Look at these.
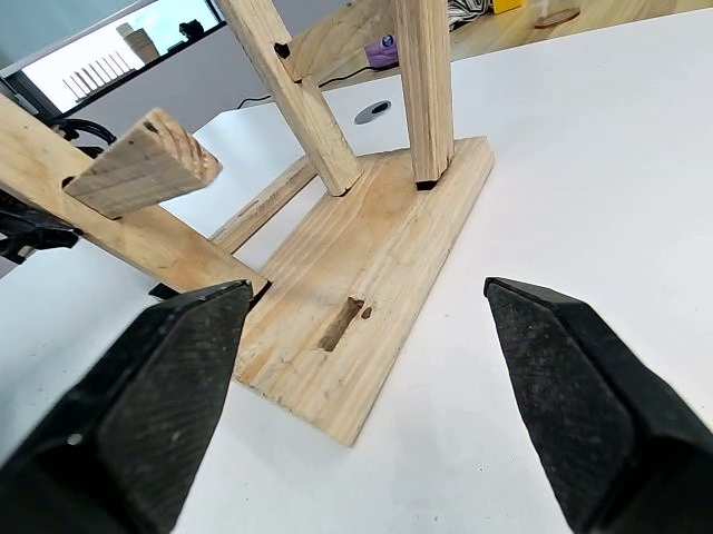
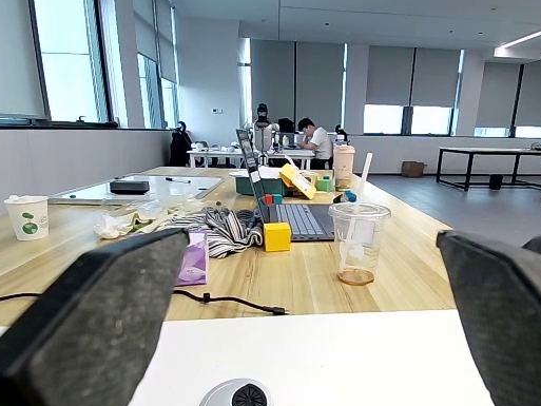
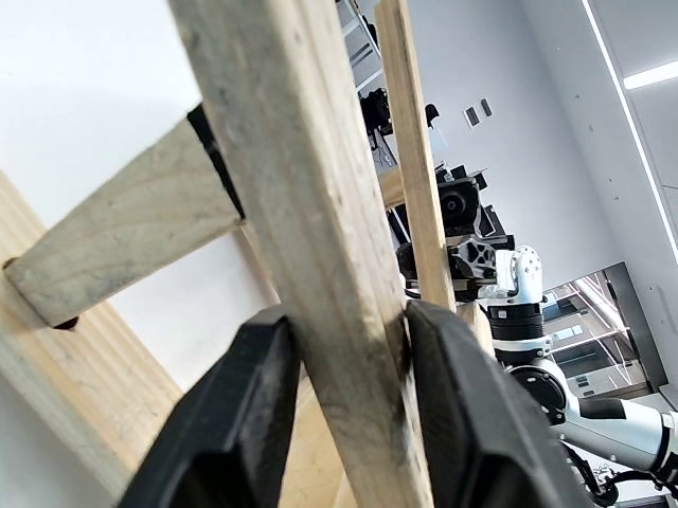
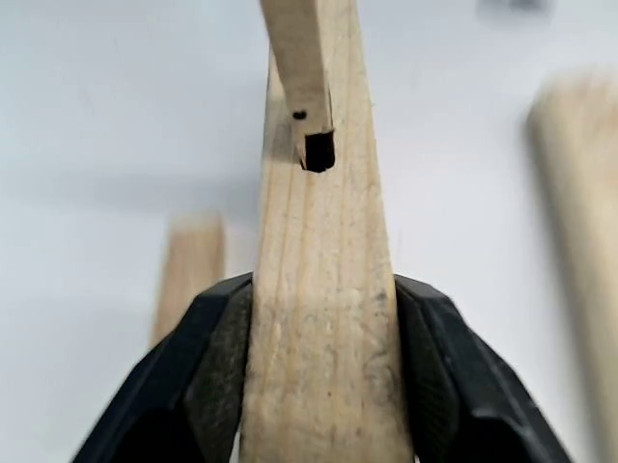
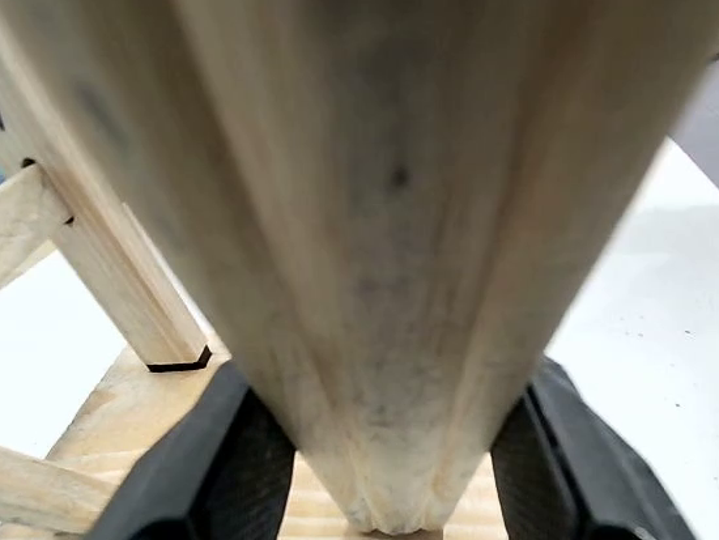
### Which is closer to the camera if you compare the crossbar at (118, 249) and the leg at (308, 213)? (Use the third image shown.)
the leg

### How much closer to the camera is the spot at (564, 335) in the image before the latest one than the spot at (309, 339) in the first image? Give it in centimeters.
7.2 centimetres

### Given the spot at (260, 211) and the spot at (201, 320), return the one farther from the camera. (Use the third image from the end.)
the spot at (201, 320)

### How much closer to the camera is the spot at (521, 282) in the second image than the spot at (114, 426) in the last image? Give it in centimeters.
13.3 centimetres

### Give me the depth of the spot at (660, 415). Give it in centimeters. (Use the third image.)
about 33.7 centimetres

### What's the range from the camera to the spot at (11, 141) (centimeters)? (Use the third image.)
about 16.5 centimetres

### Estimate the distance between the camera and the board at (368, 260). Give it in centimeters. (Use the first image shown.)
about 22.5 centimetres

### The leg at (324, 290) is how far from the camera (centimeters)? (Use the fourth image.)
about 8.0 centimetres

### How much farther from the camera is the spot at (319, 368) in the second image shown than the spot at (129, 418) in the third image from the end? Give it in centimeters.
16.8 centimetres

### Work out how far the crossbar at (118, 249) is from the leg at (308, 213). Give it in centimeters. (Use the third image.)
about 6.8 centimetres

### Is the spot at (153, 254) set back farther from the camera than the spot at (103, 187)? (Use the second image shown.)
no

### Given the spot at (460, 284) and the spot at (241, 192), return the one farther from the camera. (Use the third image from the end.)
the spot at (460, 284)

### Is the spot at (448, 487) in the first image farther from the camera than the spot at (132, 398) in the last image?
no

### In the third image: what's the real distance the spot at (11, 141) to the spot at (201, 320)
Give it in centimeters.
about 13.8 centimetres

